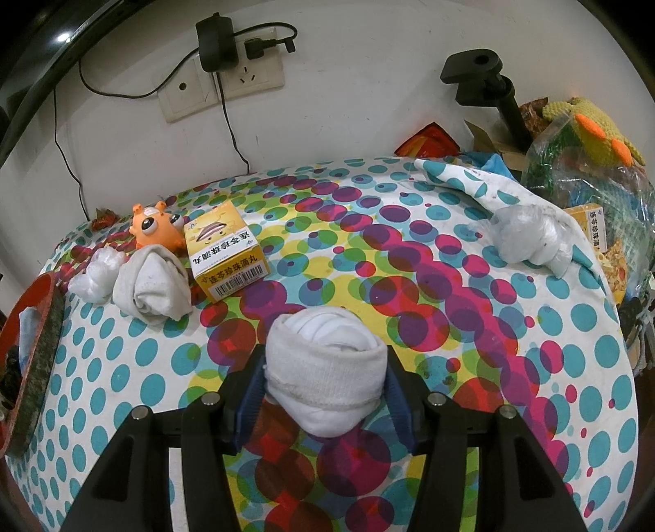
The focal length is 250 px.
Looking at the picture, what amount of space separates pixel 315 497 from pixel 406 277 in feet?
0.47

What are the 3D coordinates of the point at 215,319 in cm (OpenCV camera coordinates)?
(-7.5, 2.6, 16.4)

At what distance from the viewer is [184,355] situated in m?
0.15

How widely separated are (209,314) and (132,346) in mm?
78

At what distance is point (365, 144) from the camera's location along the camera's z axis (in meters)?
0.30

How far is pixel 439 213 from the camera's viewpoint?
8.19 inches

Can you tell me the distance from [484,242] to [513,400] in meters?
0.13

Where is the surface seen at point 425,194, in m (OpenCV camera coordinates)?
(0.104, -0.090, 0.231)

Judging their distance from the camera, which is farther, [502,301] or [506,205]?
[506,205]

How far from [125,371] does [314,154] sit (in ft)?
1.07

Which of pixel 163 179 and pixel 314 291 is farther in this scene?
pixel 163 179

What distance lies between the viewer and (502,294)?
14.2 centimetres

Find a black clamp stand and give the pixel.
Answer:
(483, 78)

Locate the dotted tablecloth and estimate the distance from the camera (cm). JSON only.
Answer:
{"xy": [409, 327], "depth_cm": 13.9}

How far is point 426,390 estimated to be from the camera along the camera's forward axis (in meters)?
0.08

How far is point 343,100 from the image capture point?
0.25 meters

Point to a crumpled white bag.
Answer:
[96, 276]

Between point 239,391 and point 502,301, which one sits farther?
point 502,301

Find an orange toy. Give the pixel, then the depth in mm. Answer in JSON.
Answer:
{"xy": [156, 225], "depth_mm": 193}

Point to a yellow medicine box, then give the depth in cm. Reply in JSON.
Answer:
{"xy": [225, 252], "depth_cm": 16.3}

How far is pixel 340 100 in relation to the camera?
9.92 inches

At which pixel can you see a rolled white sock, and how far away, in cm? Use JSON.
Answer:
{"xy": [326, 368], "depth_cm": 9.0}

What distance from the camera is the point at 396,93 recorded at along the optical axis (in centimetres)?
24.0
